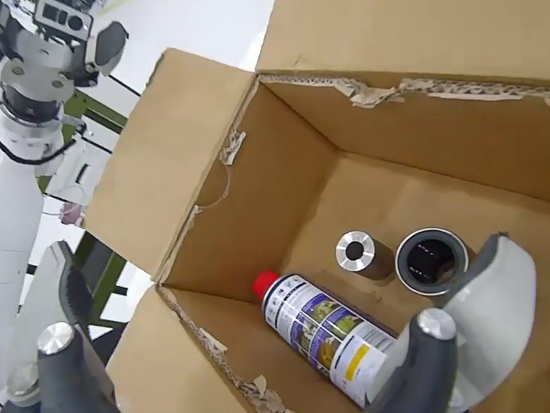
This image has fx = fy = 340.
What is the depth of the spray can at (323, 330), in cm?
30.3
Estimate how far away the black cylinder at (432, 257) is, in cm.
26.7
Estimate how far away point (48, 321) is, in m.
0.09
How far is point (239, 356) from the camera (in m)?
0.27
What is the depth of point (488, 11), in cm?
17.0
